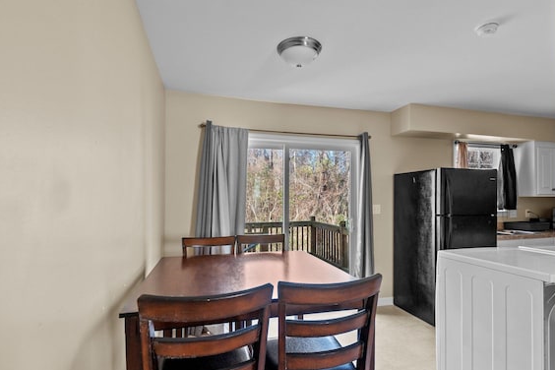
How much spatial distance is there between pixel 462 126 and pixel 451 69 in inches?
55.0

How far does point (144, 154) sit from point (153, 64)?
0.84 meters

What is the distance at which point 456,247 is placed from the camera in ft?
10.5

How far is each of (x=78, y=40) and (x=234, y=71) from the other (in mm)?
1916

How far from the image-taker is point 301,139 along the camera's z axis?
3786 mm

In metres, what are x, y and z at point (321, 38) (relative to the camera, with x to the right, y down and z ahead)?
(0.31, -1.04, 2.23)

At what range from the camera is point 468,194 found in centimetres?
330

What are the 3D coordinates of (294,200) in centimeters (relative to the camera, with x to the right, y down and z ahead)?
(21, 19, 380)

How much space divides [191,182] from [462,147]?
11.8 feet

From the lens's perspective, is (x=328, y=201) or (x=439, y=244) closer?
(x=439, y=244)

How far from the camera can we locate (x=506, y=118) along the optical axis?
13.4 ft

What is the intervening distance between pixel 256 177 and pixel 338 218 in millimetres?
1195

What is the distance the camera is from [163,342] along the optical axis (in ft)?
3.26

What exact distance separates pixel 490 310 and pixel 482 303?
5 centimetres

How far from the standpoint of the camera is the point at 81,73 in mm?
1015

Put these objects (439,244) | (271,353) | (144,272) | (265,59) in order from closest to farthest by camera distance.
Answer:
(271,353)
(144,272)
(265,59)
(439,244)

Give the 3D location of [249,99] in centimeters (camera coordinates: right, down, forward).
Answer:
(-32, -97, 357)

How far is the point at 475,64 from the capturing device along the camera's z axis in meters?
2.60

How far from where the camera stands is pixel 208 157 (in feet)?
10.9

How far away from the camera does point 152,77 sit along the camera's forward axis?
244cm

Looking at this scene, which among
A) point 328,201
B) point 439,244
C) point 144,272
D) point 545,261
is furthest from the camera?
point 328,201

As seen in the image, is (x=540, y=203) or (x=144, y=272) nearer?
(x=144, y=272)

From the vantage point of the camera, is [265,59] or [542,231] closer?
[265,59]
